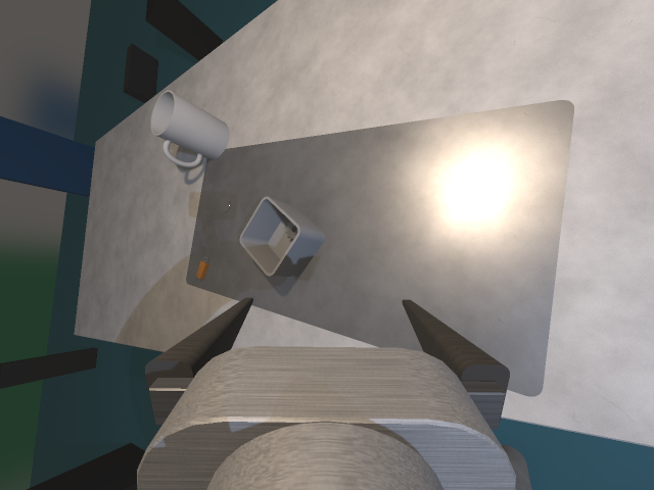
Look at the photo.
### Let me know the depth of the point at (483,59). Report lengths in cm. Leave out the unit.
30.6

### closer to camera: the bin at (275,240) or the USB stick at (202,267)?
bin

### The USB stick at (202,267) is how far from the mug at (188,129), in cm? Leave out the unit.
26.1

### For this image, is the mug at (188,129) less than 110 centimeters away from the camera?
Yes.

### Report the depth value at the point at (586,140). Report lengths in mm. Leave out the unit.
250

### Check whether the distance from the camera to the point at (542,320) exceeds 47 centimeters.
No.

